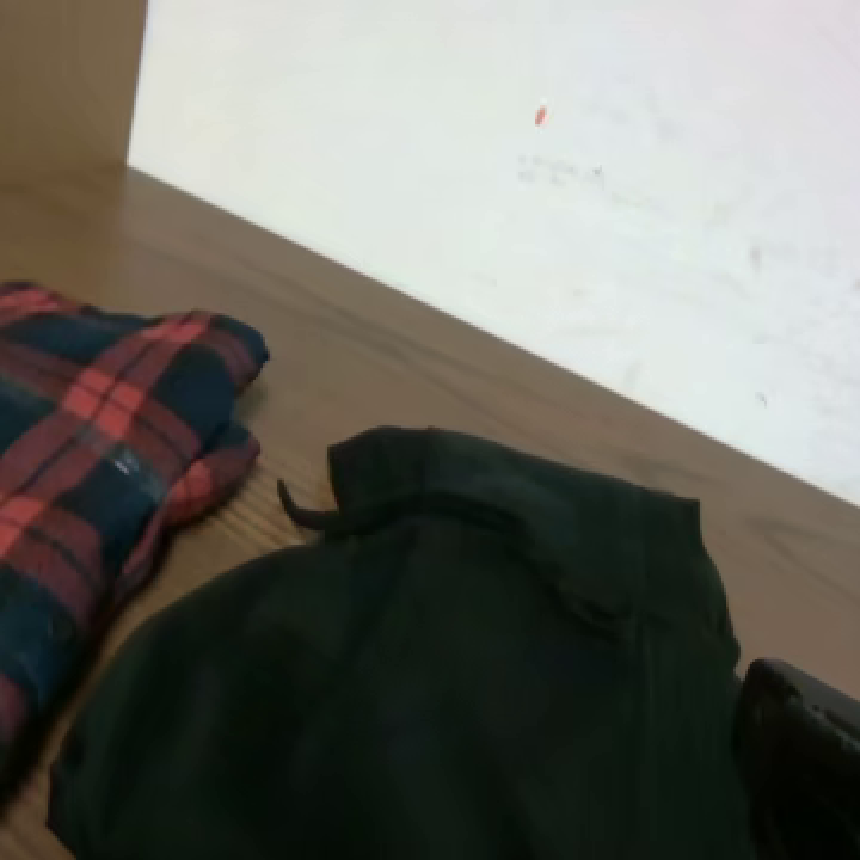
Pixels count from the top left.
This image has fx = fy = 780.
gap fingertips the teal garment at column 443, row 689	16.6 centimetres.
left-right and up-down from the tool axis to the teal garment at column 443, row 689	Right 3.1 centimetres and down 11.3 centimetres.
